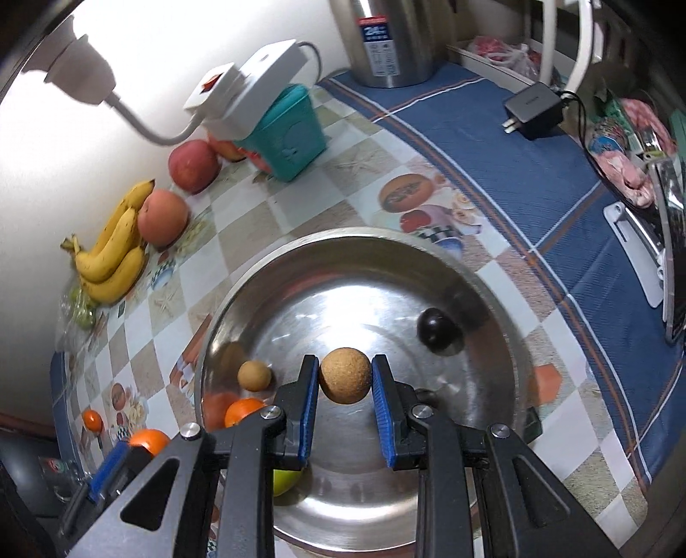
Tell me the distance between the camera and the surface at (428, 371).
Answer: Approx. 16.9 centimeters
what depth is the white plug at pixel (269, 80) at
(Use "None" if it's out of view.)
Answer: Approx. 15.9 centimeters
Estimate how far from the lens the green apple is. (Use "None" if it's out of view.)
Answer: Approx. 14.4 centimeters
Let me check the distance from the surface at (342, 269) to the brown round fruit at pixel (345, 375). (Use "None" if it's out of view.)
Answer: Approx. 9.7 centimeters
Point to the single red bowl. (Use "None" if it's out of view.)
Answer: None
